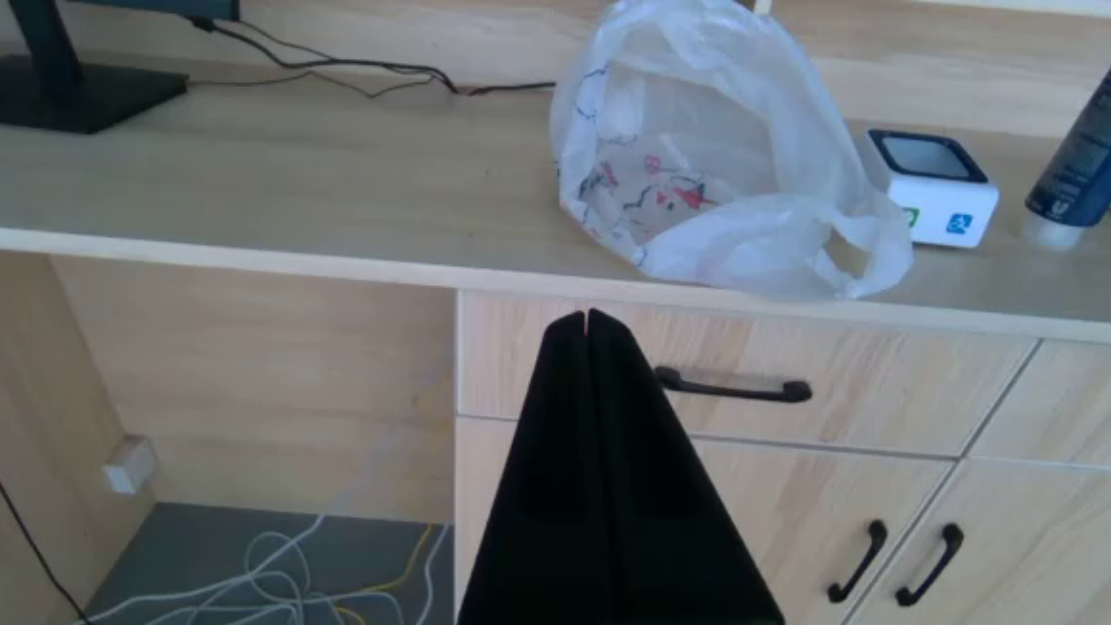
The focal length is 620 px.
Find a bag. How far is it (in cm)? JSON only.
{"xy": [715, 144], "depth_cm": 63.2}
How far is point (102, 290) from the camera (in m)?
1.07
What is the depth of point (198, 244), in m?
0.42
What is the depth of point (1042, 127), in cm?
87.3
